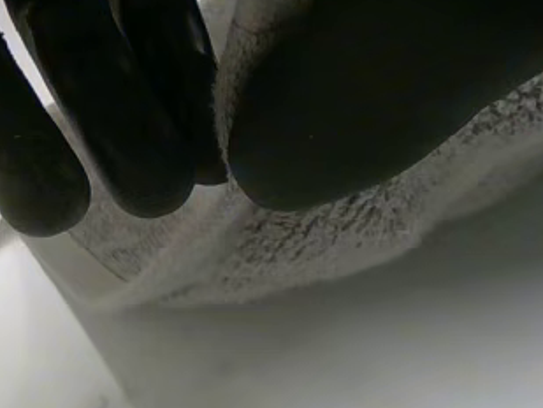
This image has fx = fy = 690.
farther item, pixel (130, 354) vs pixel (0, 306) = pixel (0, 306)
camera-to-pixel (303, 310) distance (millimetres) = 265
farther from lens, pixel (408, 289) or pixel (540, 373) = pixel (408, 289)
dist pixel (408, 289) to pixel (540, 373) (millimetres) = 55
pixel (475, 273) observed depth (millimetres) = 256
